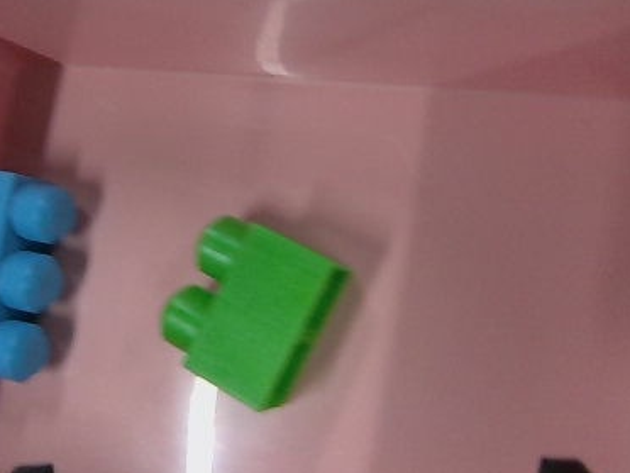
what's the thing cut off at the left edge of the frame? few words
blue toy building block

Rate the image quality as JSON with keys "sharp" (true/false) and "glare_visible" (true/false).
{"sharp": false, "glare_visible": true}

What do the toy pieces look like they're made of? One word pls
Plastic

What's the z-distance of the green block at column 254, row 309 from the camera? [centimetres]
30.3 cm

